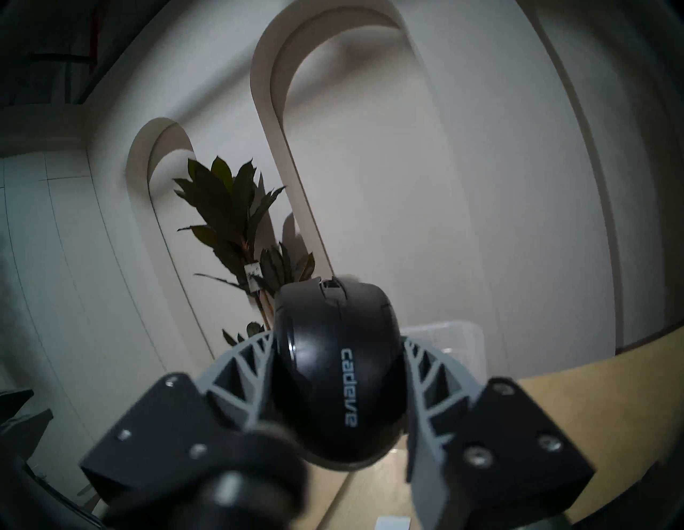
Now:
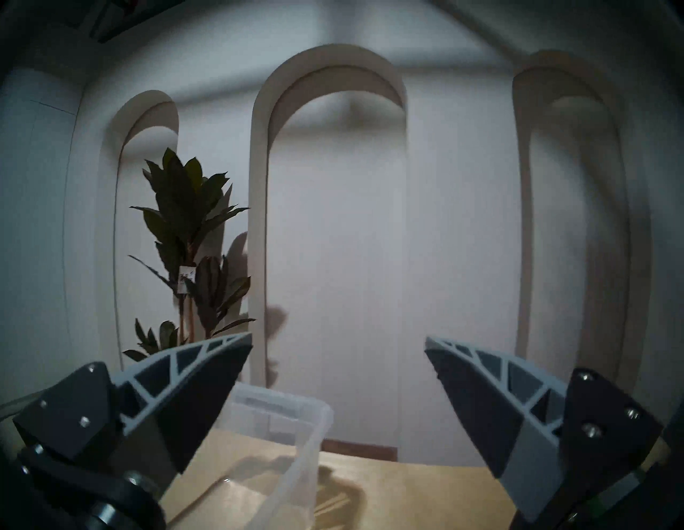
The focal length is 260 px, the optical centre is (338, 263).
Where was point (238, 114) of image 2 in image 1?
[240, 103]
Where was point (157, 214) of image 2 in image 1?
[205, 226]
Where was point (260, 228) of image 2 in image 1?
[302, 203]
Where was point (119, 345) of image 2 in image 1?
[214, 358]
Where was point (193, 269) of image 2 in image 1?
[256, 265]
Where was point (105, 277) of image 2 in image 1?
[181, 305]
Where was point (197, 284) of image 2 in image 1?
[266, 278]
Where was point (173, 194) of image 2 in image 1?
[211, 202]
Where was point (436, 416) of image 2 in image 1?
[544, 331]
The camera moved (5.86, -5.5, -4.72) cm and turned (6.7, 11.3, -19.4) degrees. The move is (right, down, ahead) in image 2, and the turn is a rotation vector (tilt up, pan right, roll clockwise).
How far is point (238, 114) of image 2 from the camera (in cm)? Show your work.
Same point in image 1: (240, 103)
Lens distortion: too large to triangulate
Depth ≈ 132.2 cm
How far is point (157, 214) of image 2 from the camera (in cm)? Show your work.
Same point in image 1: (205, 226)
Lens distortion: too large to triangulate
Depth ≈ 108.3 cm
